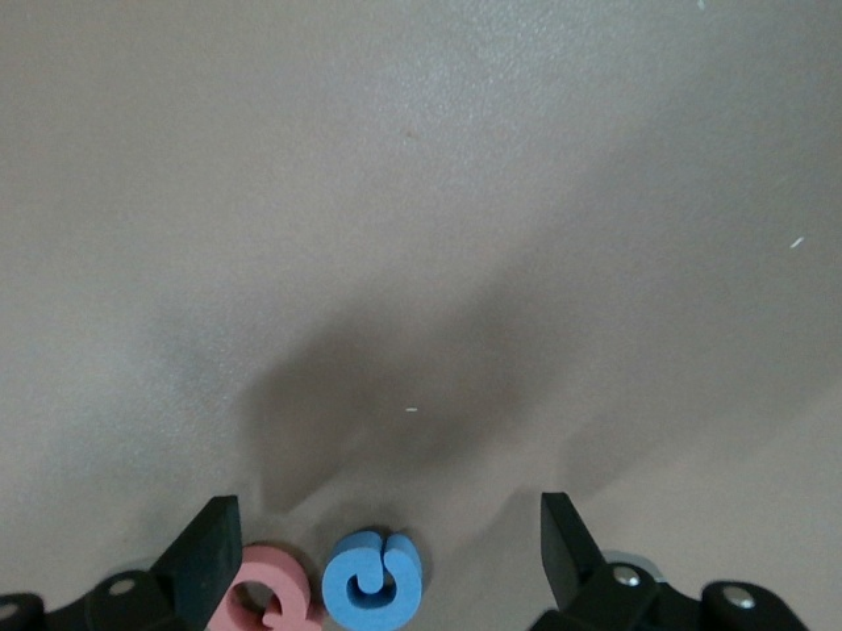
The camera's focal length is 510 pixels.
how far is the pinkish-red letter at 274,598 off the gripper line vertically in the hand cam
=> Down by 3.3 cm.
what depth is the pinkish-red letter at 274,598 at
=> About 16.6 cm.
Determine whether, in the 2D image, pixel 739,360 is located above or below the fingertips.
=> Above.
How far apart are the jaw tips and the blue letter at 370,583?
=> About 2.5 cm.
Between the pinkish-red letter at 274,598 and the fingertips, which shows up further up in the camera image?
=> The fingertips.
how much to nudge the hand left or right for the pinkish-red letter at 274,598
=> Left by 3.8 cm.
